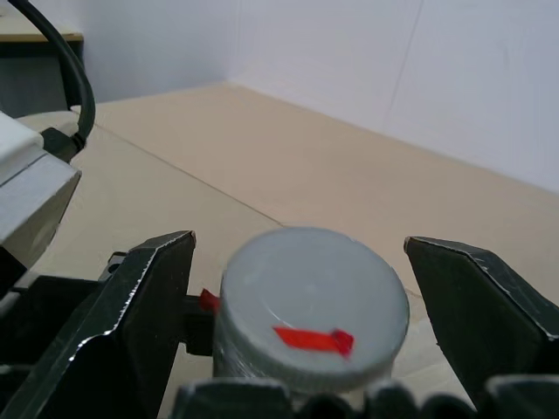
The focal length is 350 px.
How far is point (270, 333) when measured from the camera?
0.068 meters

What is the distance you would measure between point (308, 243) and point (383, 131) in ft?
2.163

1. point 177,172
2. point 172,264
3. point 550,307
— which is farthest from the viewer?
point 177,172

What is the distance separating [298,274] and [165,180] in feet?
1.237

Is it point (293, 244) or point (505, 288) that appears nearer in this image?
point (505, 288)

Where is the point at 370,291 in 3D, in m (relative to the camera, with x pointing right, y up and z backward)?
(0.025, -0.021, -0.087)

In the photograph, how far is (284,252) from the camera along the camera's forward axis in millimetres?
86

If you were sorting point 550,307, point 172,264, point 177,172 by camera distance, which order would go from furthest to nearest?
point 177,172, point 172,264, point 550,307

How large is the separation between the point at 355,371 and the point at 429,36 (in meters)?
0.661

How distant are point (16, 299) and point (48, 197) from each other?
0.050 m

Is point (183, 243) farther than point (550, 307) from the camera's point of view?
Yes

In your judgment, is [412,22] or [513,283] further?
[412,22]

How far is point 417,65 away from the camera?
61.1 cm

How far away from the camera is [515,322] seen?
61 millimetres

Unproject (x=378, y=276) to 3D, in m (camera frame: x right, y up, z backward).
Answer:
(0.027, -0.017, -0.090)

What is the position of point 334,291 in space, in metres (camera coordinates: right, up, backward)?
(0.014, -0.019, -0.081)

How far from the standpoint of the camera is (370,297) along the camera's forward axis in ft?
0.282

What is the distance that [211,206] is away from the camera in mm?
394

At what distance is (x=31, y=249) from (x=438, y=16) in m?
0.668

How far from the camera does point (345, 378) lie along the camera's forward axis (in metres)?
0.065

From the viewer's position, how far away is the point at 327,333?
0.074m

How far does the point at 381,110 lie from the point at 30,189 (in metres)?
0.681

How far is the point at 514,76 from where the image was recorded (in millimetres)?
537
